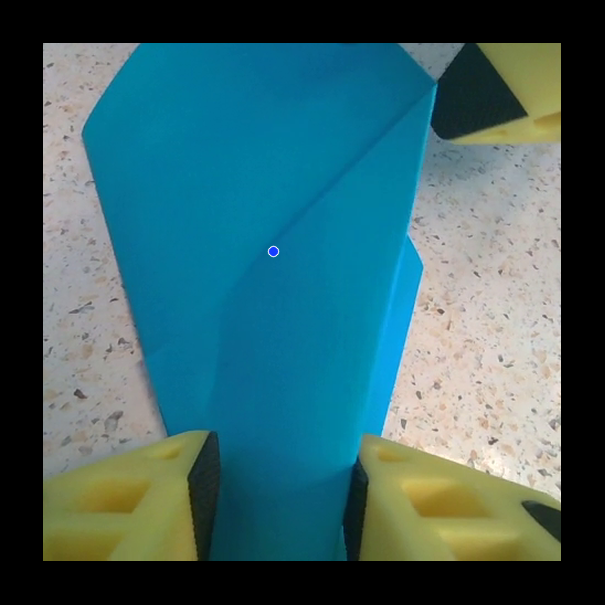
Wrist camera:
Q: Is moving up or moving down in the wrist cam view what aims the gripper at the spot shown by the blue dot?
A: Up.
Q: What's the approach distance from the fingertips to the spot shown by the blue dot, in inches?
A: 1.4 in.
